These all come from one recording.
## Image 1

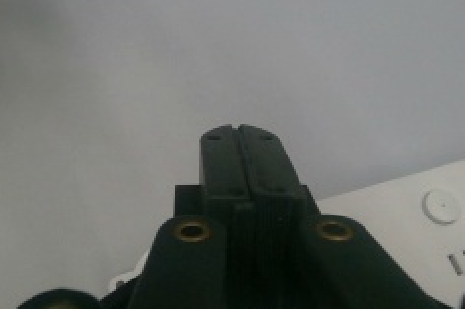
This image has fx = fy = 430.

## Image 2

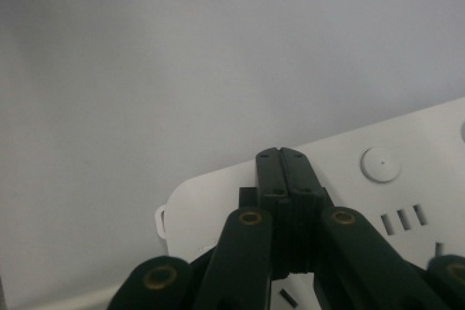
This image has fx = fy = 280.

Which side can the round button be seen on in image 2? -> right
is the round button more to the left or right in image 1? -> right
